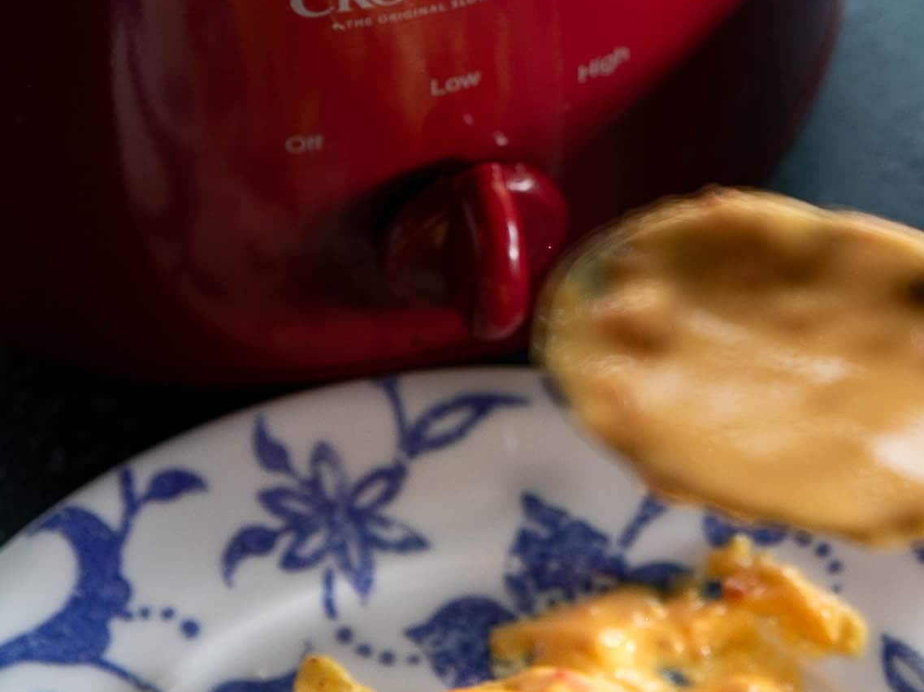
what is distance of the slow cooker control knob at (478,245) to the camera Around 44.6 centimeters.
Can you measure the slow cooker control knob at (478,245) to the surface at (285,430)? It's about 7.0 centimeters.
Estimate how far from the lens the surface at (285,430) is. 50.2 centimeters from the camera.
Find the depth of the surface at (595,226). 48.5 centimeters from the camera.
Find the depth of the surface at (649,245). It's roughly 46.5 centimeters from the lens.
